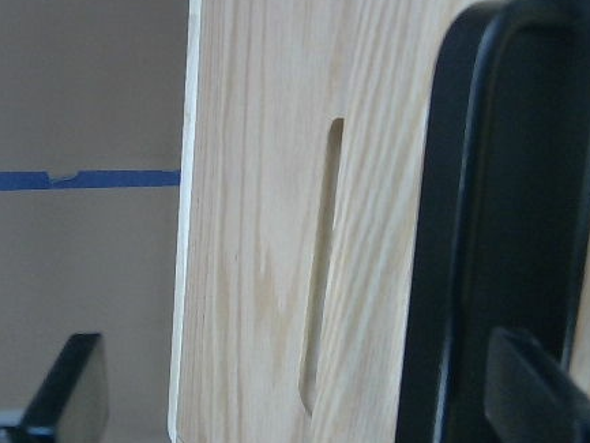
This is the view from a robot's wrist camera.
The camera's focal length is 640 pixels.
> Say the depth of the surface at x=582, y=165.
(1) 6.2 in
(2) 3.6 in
(1)
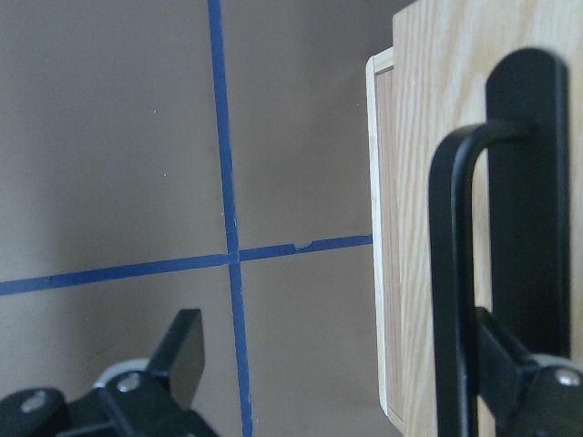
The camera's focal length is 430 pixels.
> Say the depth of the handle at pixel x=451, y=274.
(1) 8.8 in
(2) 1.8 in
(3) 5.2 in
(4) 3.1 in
(3)
